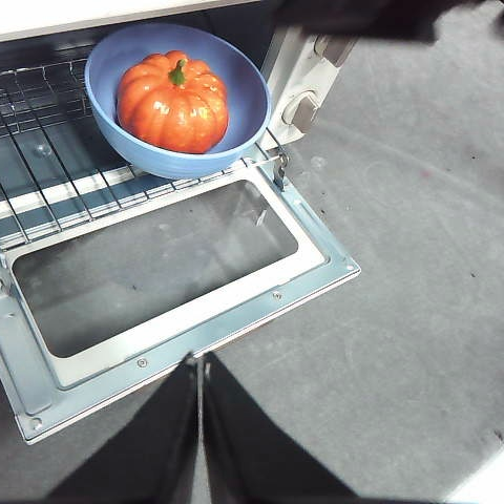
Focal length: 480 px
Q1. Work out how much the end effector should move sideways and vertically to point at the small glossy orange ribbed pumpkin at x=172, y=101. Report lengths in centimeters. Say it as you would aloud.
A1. two centimetres to the left, then five centimetres up

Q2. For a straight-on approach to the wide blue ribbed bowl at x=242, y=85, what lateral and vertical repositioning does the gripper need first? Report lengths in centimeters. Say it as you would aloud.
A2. three centimetres to the right, then six centimetres up

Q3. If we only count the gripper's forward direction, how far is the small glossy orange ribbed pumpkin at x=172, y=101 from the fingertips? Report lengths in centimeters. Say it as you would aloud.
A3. twenty-four centimetres

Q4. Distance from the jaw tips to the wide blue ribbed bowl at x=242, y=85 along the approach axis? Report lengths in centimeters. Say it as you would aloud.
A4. thirty centimetres

